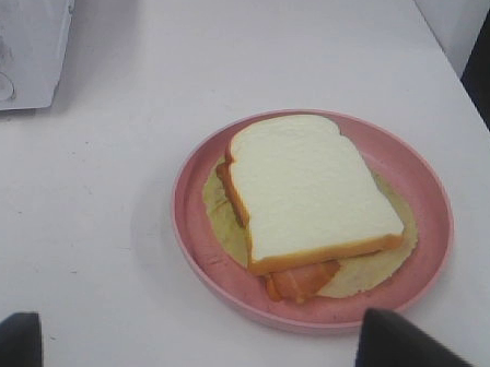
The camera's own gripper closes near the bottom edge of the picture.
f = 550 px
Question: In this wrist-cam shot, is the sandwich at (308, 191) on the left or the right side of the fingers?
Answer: right

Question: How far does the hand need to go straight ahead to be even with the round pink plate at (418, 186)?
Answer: around 30.6 centimeters

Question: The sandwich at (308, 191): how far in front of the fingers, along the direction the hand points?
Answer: around 26.8 centimeters

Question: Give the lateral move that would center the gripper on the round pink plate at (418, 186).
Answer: 17.9 centimeters right

